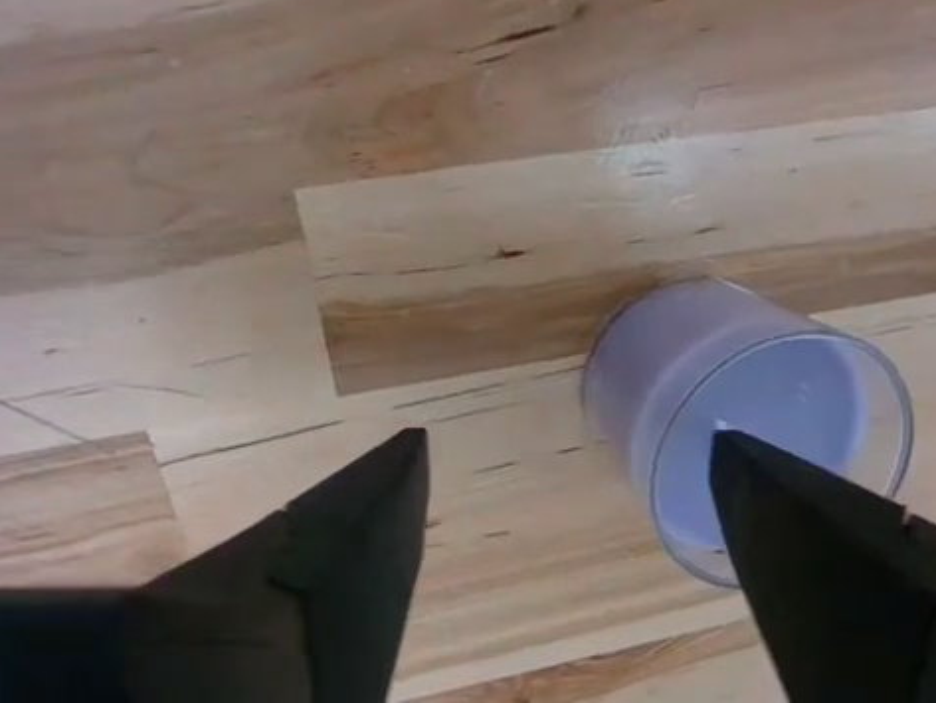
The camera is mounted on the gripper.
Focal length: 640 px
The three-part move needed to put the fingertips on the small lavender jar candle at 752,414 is 36 mm to the right, 3 mm up and 13 mm forward.
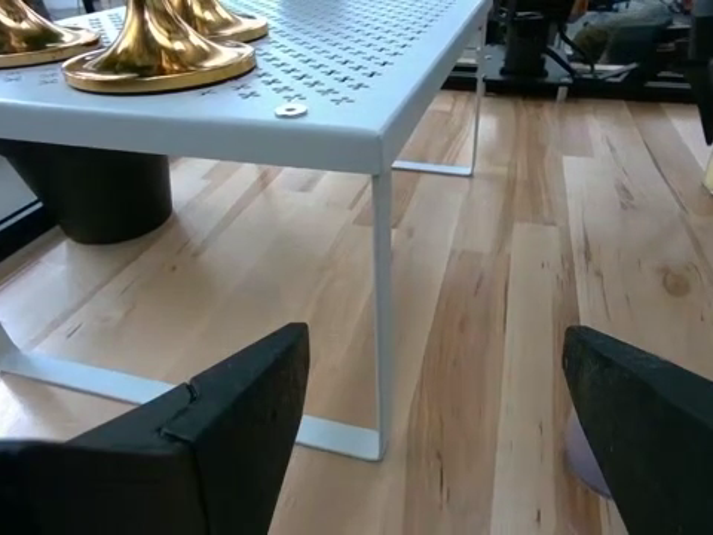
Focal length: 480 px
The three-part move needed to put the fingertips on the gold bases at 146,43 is 99 mm to the left, 73 mm up and 86 mm forward.
